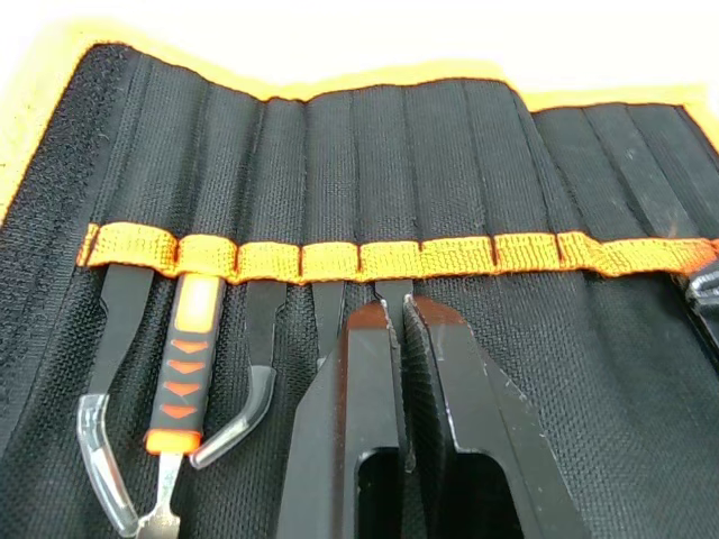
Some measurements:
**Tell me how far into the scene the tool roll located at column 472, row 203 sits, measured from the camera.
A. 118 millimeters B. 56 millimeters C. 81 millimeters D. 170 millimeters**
A. 118 millimeters

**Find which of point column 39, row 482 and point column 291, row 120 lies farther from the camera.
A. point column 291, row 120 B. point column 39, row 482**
A. point column 291, row 120

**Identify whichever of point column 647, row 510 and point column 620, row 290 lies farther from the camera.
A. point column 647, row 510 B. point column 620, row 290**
B. point column 620, row 290

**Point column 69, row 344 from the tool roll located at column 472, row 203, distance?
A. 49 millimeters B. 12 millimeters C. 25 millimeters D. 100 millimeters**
D. 100 millimeters

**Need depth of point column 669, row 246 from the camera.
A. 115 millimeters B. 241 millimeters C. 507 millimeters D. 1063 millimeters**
A. 115 millimeters

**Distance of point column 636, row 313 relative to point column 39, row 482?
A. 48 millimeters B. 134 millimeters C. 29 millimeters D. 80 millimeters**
B. 134 millimeters

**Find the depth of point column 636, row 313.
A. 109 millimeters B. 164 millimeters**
A. 109 millimeters

